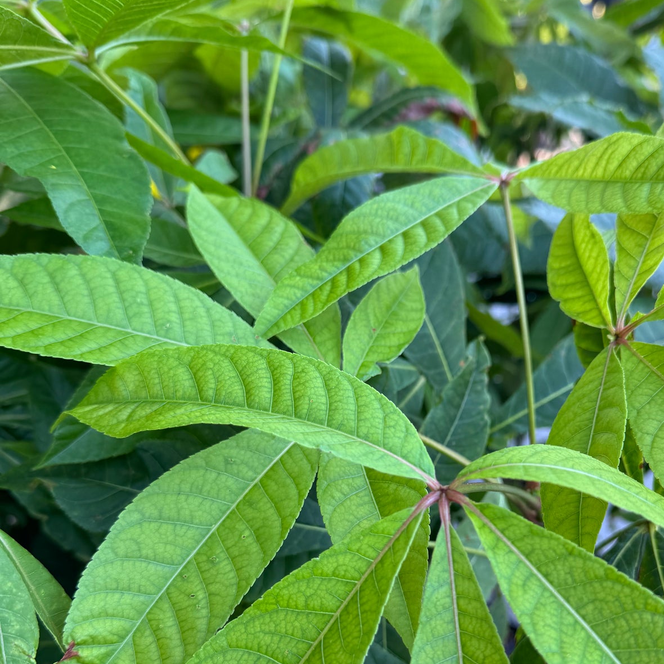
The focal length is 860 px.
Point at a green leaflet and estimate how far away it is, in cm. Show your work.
Position in the image: (257, 403)
Edges: (101, 380), (416, 432)
Apparent size = √((416 − 101)² + (432 − 380)²) = 319 px
Physical size ≈ 9.6 cm
Distance from the camera = focal length × physical size / apparent size = 860 × 9.6 / 319 = 25.9 cm
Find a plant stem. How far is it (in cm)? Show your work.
Position in the image: (521, 313)
Edges: (506, 183), (534, 440)
Apparent size = √((534 − 506)² + (440 − 183)²) = 259 px
Physical size ≈ 10.9 cm
Distance from the camera = focal length × physical size / apparent size = 860 × 10.9 / 259 = 36.2 cm
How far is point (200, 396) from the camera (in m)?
0.26
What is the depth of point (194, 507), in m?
0.28
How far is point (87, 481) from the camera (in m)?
0.39
